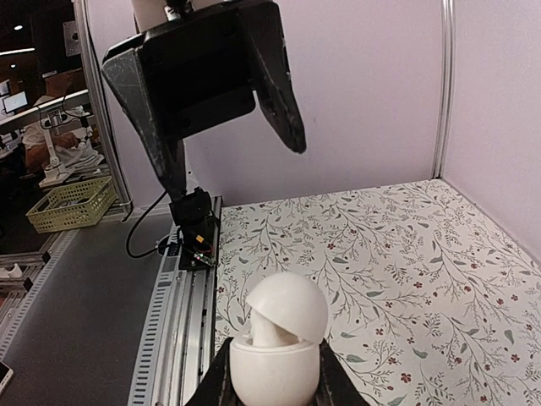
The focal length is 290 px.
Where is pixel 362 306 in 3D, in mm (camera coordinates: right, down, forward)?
(158, 182, 462)

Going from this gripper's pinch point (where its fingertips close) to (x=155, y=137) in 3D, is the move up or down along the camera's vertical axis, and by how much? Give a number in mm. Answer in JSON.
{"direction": "up", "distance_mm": 76}

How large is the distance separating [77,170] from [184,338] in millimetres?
1180

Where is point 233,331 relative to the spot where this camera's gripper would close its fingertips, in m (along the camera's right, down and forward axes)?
(-0.064, 0.163, 0.351)

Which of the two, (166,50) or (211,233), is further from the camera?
(211,233)

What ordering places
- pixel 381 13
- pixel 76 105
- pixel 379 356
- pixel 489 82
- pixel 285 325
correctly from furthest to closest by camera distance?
1. pixel 76 105
2. pixel 381 13
3. pixel 489 82
4. pixel 379 356
5. pixel 285 325

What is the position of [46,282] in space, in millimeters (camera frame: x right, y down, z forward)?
(-570, 204, 558)

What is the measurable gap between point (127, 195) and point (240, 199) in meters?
0.354

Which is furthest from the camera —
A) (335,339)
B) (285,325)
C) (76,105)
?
(76,105)

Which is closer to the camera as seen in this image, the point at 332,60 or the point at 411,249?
the point at 411,249

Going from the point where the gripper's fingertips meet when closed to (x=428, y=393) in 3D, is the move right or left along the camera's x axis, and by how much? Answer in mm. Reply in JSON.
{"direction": "right", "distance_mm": 219}

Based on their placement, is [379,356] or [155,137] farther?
[379,356]

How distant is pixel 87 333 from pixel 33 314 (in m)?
0.190

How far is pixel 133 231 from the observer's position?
2.405 ft

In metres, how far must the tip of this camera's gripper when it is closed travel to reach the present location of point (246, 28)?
0.131

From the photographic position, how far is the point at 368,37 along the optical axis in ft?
2.205

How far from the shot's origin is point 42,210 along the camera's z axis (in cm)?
79.8

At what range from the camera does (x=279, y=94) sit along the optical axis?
0.337ft

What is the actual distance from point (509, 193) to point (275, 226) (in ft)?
2.028

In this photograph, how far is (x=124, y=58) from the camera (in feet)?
0.366

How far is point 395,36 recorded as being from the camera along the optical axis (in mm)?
673

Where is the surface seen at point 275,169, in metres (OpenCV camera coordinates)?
(0.013, -0.093, 0.838)

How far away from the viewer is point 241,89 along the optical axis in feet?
0.509

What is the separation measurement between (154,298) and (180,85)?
0.489 metres

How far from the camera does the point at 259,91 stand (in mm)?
151

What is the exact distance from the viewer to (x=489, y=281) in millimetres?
450

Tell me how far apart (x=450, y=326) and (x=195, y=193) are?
1.797ft
